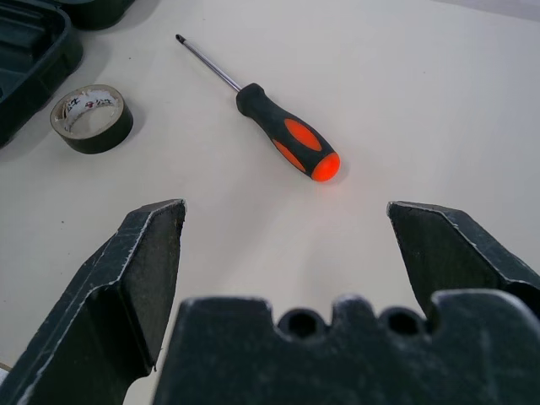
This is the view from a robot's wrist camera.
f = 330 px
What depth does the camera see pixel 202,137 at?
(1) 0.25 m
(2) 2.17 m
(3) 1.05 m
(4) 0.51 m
1

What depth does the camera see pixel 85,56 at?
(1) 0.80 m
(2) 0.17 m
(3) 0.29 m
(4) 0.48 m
3

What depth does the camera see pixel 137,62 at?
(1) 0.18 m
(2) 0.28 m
2

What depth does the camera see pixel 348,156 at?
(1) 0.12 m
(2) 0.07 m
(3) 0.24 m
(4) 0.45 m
3

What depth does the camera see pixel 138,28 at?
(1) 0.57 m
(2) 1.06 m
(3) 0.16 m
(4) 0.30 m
4

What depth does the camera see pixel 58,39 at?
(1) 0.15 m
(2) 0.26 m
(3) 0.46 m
2

